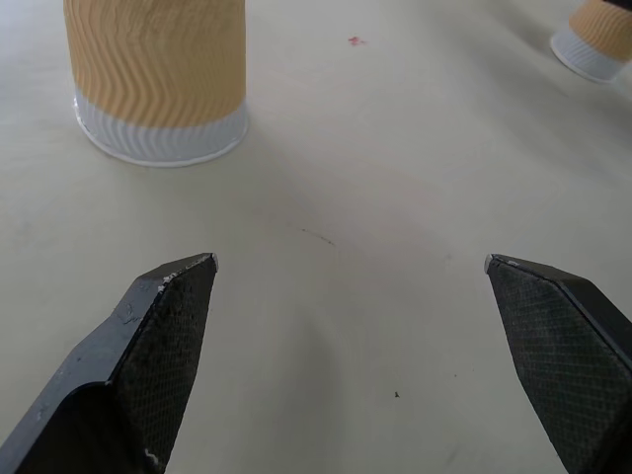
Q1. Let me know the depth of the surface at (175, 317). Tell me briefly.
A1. The surface at (175, 317) has a depth from the camera of 0.074 m.

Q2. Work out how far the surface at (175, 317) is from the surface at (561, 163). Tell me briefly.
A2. The Euclidean distance from the surface at (175, 317) to the surface at (561, 163) measures 0.261 m.

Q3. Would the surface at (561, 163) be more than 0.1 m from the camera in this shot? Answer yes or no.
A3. Yes.

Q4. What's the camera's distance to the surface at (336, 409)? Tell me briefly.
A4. Relative to the camera, the surface at (336, 409) sits at a depth of 0.129 m.

